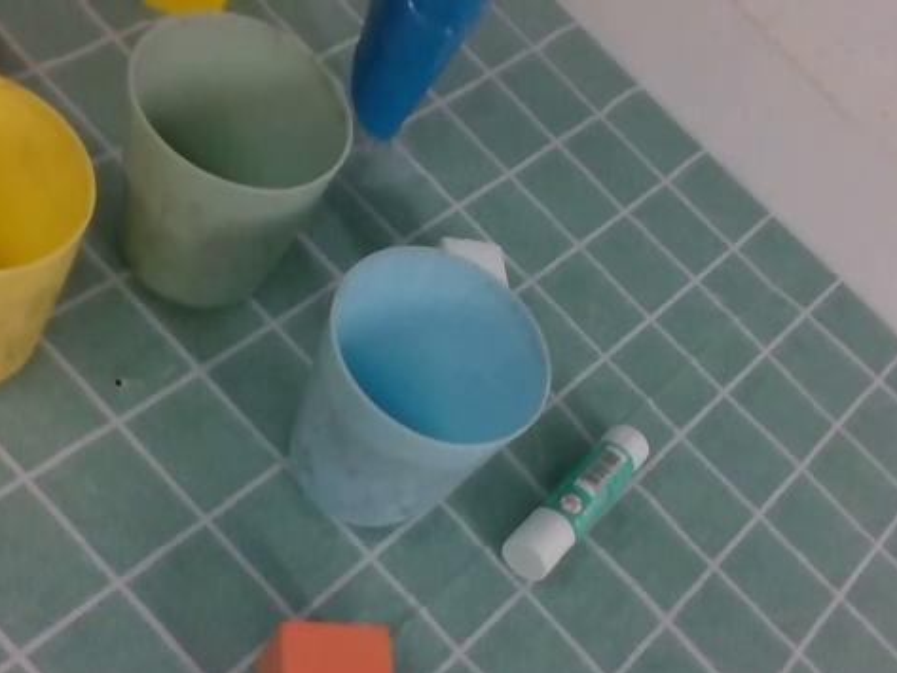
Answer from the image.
Carrying the light blue cup at (429, 378) to the pale green cup at (239, 137) means a horizontal move to the left in the frame.
Looking at the image, the light blue cup at (429, 378) is positioned relative to the pale green cup at (239, 137) in this vertical direction: down.
